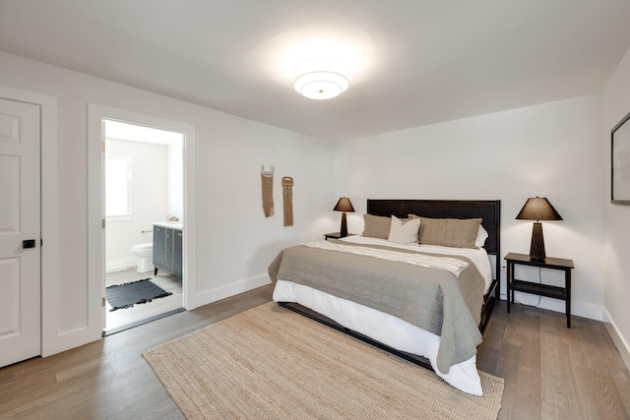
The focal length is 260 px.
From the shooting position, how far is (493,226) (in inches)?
131

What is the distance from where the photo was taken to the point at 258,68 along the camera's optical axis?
7.24 ft

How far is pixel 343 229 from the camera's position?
4688mm

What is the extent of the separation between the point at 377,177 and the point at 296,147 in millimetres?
1483

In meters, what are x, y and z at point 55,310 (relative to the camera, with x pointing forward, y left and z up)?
(2.23, 2.21, -0.85)

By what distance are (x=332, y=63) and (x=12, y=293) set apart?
3.10m

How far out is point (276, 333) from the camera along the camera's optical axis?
250 centimetres

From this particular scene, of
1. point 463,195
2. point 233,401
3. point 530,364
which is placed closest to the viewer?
point 233,401

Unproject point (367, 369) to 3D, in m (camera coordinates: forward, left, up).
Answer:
(2.00, -0.40, -1.22)

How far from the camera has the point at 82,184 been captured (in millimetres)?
2354

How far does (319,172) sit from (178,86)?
2.74 m

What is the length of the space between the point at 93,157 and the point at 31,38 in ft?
2.99

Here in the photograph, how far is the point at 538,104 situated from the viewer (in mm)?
3043

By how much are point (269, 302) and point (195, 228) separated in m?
1.27

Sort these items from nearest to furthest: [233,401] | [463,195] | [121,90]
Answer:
[233,401] → [121,90] → [463,195]

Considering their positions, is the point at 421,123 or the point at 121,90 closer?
the point at 121,90

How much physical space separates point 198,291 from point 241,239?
85cm

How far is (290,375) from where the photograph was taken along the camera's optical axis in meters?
1.93

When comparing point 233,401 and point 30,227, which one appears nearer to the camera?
point 233,401

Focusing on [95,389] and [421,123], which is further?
[421,123]

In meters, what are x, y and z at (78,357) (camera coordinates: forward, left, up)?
(2.16, 1.96, -1.22)

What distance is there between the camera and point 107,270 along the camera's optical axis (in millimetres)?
4496

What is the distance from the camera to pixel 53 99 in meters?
2.19
